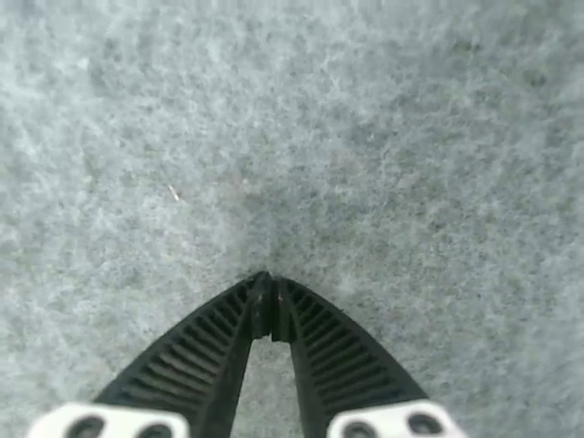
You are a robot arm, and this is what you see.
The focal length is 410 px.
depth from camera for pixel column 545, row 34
10.3 centimetres
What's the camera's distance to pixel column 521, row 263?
11.9 centimetres
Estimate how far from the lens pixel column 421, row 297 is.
12.2 centimetres
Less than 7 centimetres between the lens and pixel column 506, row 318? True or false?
false
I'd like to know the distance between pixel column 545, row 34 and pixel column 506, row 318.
7.9 centimetres
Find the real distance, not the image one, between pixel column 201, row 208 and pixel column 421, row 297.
6.9 centimetres
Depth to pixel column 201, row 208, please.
11.4 centimetres
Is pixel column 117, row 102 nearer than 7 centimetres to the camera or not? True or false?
false
